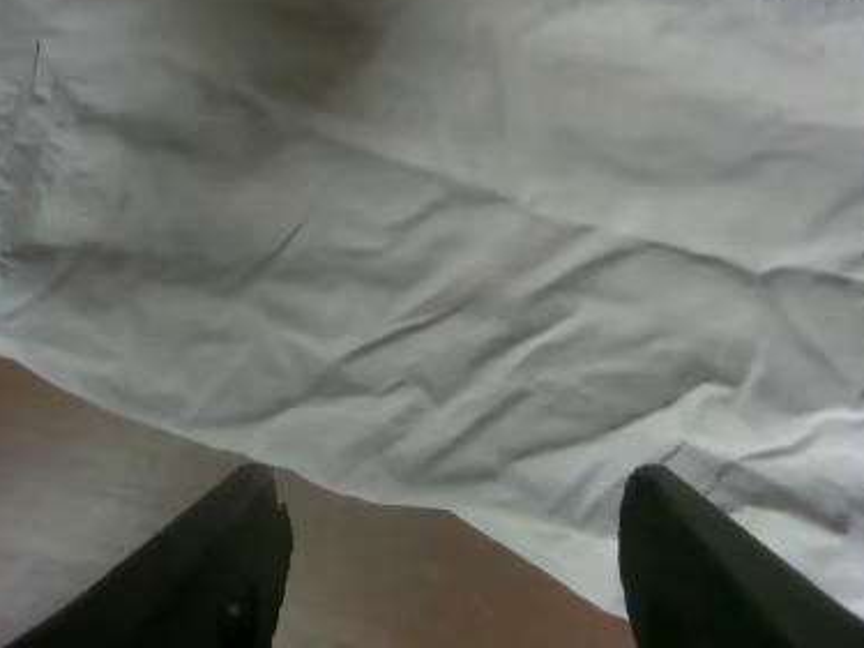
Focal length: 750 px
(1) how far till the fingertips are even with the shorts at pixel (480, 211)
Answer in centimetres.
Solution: roughly 20.9 centimetres
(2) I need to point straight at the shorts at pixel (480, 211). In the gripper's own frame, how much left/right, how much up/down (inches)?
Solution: 0.4 inches right, 1.9 inches down
